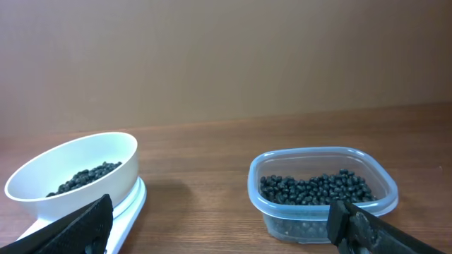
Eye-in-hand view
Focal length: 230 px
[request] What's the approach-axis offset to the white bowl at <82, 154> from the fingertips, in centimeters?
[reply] Roughly 26.6 centimeters ahead of the tips.
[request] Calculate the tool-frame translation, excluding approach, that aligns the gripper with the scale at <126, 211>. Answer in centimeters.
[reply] It's 14.4 centimeters left and 17.9 centimeters down in the gripper's frame.
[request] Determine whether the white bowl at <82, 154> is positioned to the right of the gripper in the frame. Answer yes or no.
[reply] No
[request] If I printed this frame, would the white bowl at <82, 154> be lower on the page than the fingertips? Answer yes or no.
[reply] No.
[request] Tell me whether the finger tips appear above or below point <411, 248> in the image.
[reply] In the image, the finger tips are above point <411, 248>.
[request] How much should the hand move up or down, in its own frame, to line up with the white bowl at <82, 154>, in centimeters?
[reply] It's 13.7 centimeters down in the gripper's frame.
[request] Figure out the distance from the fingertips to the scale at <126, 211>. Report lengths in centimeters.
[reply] It's 29.1 centimeters.
